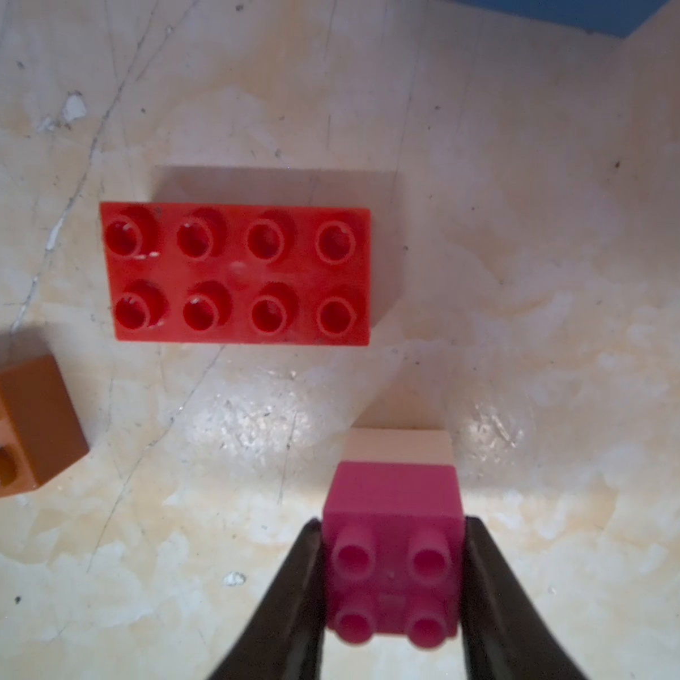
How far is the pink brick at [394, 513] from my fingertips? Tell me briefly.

My estimate: 1.8 centimeters.

